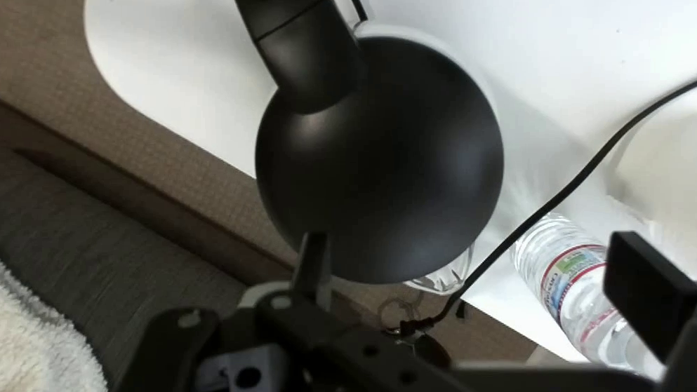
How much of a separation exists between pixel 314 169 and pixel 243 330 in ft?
0.402

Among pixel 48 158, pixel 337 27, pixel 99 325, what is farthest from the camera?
pixel 48 158

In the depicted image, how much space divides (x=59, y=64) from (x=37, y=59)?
0.048 metres

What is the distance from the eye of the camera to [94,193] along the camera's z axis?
1044 mm

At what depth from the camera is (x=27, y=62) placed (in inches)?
46.96

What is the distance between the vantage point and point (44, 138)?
1120 millimetres

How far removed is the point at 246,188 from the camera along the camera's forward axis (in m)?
1.221

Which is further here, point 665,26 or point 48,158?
point 48,158

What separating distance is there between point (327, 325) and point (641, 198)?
374mm

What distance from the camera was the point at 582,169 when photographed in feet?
1.395

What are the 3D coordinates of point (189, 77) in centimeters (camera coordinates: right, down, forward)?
(-13.0, -9.8, 43.1)

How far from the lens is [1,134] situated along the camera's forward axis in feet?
3.433

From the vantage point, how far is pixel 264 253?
1.260 metres

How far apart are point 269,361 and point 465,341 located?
120.2cm

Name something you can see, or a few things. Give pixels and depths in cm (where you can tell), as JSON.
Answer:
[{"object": "water bottle", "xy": [573, 275]}, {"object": "lid", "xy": [384, 170], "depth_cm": 22.3}]

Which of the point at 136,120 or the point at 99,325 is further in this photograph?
the point at 136,120

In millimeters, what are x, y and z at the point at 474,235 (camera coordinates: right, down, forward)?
(58, 18, 234)

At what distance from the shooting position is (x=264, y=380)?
11.7 centimetres
